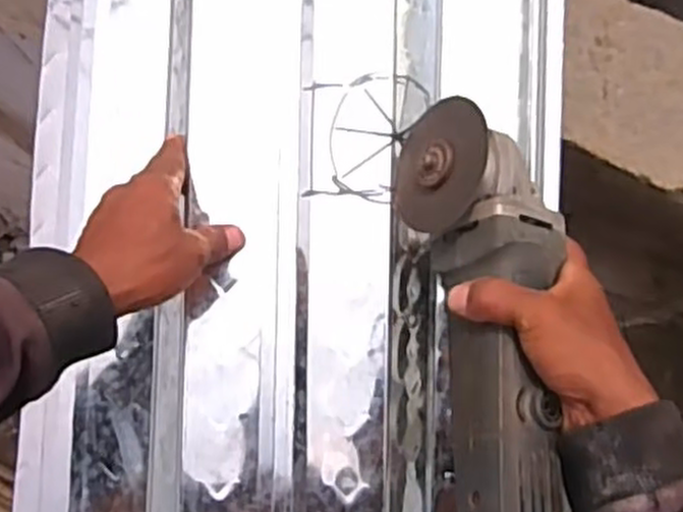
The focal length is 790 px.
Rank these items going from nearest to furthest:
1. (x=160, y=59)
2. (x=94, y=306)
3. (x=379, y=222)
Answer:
(x=94, y=306)
(x=379, y=222)
(x=160, y=59)

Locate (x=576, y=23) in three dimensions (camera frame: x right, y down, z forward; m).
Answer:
(0.190, -0.187, 0.668)

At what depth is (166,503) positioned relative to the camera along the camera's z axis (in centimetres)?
54.9

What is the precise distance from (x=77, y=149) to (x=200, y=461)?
0.26 metres

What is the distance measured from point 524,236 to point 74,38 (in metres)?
0.37

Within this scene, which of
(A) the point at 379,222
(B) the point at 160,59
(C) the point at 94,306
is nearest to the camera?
(C) the point at 94,306

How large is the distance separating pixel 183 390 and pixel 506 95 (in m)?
0.30

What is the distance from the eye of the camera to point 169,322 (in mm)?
547

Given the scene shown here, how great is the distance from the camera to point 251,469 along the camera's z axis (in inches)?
20.23

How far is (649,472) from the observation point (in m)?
0.41

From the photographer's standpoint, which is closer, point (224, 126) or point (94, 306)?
point (94, 306)

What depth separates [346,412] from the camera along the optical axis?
0.51m

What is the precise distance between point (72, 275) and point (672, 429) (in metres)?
0.32

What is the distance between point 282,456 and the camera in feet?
1.69

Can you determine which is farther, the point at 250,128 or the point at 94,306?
the point at 250,128

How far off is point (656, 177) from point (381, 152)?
0.26m

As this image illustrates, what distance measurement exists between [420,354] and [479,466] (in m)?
0.14

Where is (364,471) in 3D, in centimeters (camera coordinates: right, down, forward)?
(1.5, 14.2, 50.8)

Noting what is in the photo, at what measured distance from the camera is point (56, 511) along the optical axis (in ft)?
1.83

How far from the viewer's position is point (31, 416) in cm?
56.4

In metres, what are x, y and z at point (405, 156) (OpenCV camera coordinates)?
(0.041, -0.064, 0.521)

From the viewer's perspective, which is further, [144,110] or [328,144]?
[144,110]

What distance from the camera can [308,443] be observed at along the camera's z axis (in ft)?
1.69
